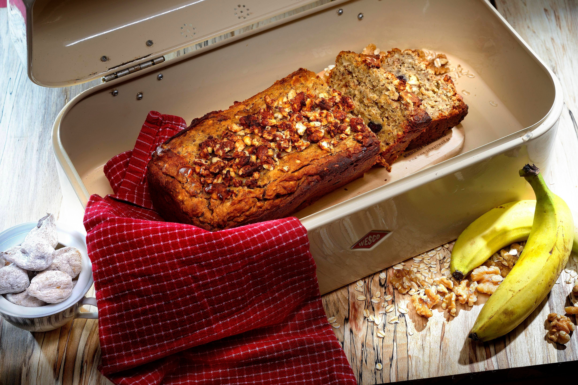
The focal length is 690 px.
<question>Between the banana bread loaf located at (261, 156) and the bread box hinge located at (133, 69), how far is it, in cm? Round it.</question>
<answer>The distance is about 14 cm.</answer>
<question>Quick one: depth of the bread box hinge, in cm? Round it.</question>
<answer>The bread box hinge sits about 58 cm away.</answer>
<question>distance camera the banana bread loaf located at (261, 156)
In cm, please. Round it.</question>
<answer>Roughly 55 cm.</answer>
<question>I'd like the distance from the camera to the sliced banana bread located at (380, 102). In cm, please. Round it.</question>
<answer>I'd say 60 cm.</answer>
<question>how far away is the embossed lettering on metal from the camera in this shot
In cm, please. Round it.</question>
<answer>About 53 cm.</answer>
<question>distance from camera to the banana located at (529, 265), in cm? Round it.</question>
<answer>Close to 54 cm.</answer>
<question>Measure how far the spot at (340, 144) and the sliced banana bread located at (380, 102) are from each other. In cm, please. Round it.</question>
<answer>The distance is about 7 cm.</answer>
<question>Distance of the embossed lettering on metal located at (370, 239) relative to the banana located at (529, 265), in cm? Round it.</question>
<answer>~13 cm</answer>
